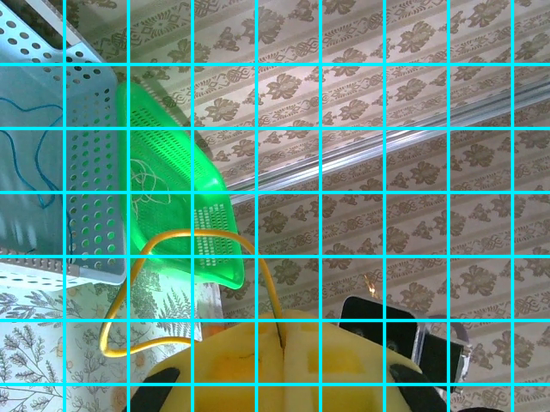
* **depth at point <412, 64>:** 0.70 m
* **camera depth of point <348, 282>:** 0.79 m
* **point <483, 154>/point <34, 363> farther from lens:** Point <483, 154>
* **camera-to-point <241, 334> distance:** 0.08 m
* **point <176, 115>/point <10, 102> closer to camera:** Point <10, 102>
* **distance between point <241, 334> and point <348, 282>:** 0.75 m
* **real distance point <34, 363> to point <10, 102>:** 0.27 m
